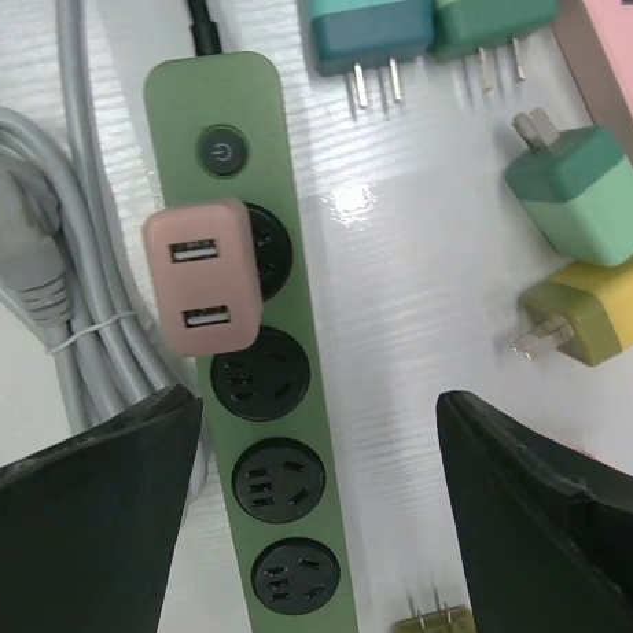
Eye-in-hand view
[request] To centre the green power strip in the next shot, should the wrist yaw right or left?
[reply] Left.
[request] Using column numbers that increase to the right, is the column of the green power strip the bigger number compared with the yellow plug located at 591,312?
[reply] No.
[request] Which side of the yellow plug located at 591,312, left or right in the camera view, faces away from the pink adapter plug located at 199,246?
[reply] Right.
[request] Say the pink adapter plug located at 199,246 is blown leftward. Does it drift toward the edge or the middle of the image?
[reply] The edge.
